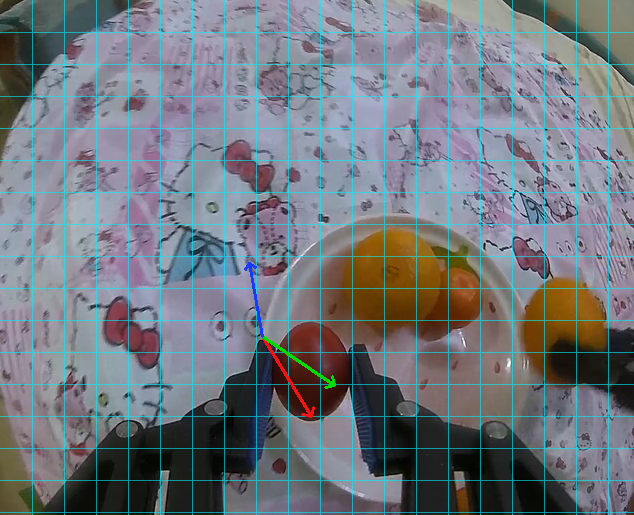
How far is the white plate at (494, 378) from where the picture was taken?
18.6 cm
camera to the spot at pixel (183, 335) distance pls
17.0 cm
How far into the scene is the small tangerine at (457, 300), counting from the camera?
18.5 cm
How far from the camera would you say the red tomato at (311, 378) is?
10.2 cm
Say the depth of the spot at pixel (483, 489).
4.7 cm
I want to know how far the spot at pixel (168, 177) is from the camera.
22.2 cm
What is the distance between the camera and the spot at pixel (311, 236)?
21.7 cm
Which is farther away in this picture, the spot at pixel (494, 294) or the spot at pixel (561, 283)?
the spot at pixel (494, 294)
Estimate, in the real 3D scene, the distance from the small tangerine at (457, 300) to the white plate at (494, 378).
7.4 cm
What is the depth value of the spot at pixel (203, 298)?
18.3 cm
